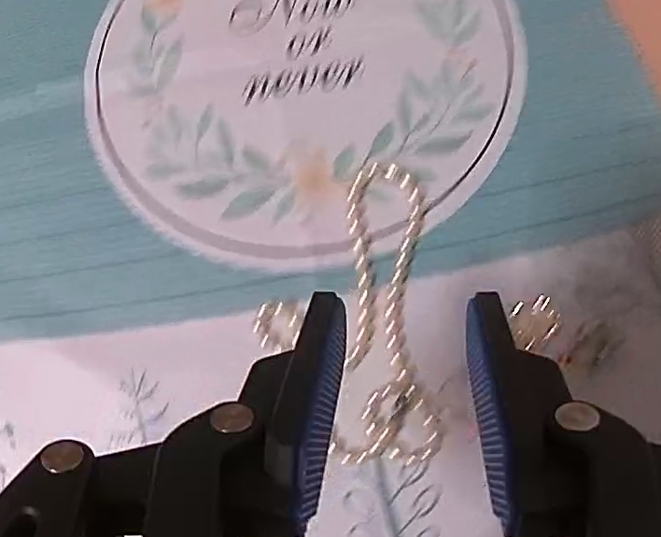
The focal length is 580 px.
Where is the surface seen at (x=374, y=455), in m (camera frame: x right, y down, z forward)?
(0.015, 0.070, 0.205)

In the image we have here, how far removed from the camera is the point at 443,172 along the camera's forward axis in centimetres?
22.5

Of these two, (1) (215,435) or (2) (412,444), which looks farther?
(2) (412,444)

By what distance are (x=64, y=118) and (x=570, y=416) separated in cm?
24.4

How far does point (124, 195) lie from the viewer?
231 mm

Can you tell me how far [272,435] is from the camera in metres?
0.084

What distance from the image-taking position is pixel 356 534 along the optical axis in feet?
0.655

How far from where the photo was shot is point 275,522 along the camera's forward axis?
75 mm

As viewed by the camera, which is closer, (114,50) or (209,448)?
(209,448)

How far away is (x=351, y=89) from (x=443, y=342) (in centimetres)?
11.2

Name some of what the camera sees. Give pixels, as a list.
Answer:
- pearl necklace [385, 266]

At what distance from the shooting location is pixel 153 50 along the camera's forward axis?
0.245 meters

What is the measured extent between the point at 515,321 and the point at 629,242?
6.1 centimetres

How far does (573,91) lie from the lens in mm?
229

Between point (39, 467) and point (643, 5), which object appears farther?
point (643, 5)

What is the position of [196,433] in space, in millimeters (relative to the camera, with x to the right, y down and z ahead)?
(-20, 25, 83)

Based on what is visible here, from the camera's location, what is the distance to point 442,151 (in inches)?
8.95

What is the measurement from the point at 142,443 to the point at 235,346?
5.6 cm
